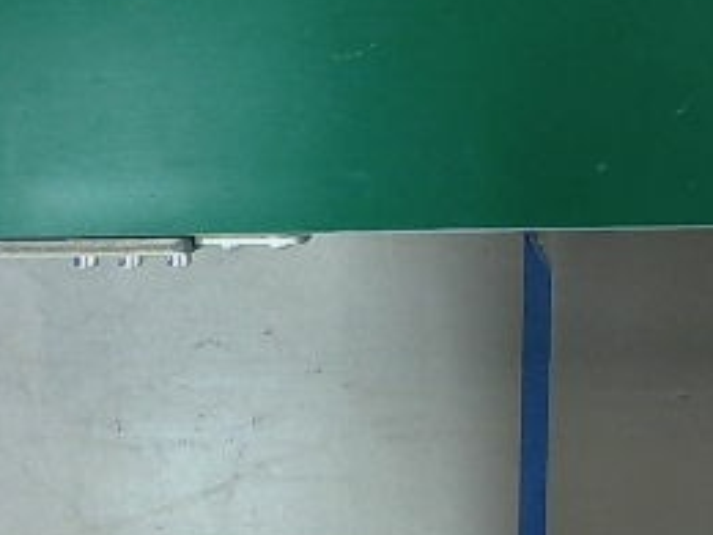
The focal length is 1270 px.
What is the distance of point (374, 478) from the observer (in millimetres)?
464

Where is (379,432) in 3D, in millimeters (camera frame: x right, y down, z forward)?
(9, 60, 461)

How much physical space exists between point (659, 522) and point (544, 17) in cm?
19.6

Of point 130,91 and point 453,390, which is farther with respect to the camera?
point 453,390

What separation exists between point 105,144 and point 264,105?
1.93 inches

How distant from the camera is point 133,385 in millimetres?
465

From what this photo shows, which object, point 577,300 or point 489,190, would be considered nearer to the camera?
point 489,190

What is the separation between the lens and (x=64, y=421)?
468 mm

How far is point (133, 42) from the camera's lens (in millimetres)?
380

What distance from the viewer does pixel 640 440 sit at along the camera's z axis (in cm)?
45.5

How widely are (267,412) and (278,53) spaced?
0.474 ft

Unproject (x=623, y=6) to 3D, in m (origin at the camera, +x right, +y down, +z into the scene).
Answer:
(0.078, -0.076, 0.369)

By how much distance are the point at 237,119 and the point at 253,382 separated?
4.65 inches

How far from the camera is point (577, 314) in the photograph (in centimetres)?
45.0

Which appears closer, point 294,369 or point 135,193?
point 135,193

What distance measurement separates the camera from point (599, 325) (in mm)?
450

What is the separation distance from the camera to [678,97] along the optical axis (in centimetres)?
37.1

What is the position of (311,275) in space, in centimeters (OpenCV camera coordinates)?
(-1.6, 0.3, 45.5)

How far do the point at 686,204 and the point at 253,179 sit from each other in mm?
129

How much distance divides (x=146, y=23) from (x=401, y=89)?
7.8 cm

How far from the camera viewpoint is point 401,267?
0.45 m
